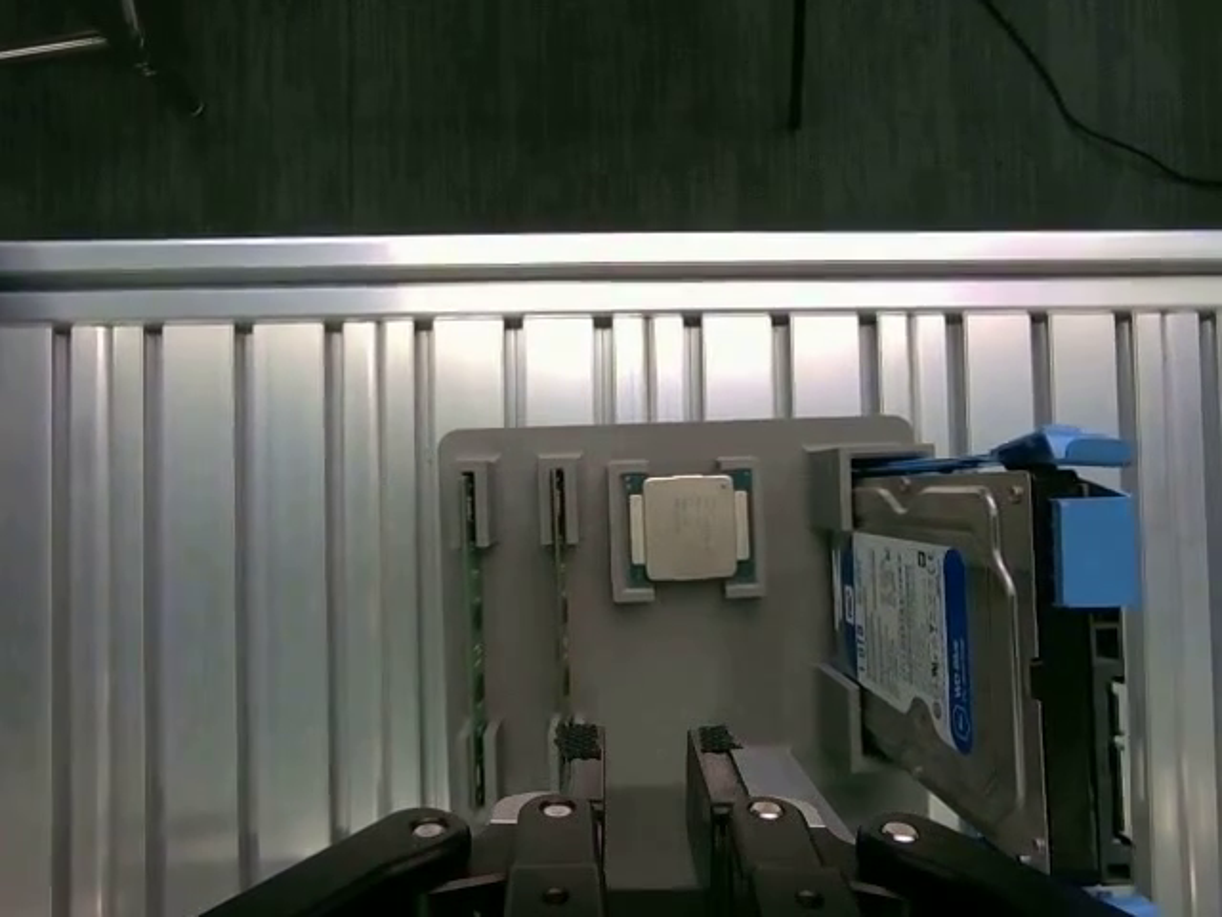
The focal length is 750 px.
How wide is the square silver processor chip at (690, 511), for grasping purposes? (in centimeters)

3.8 centimeters.

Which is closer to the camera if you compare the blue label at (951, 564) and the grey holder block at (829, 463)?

The blue label.

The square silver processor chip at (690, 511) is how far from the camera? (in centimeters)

31.3 centimeters.

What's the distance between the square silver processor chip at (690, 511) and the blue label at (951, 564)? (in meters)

0.116 meters.

